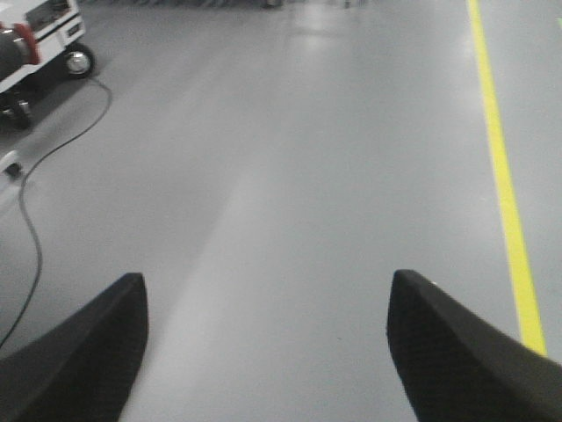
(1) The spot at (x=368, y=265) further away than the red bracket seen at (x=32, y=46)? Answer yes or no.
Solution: Yes
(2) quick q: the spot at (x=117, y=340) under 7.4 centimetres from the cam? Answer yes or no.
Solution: No
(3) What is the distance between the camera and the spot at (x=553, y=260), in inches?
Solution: Approx. 53.2 inches
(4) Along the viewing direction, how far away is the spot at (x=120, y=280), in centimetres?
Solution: Approx. 11.7 centimetres
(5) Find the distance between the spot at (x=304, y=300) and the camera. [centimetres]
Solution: Approx. 129.1 centimetres
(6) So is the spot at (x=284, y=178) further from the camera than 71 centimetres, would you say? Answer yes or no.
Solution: Yes
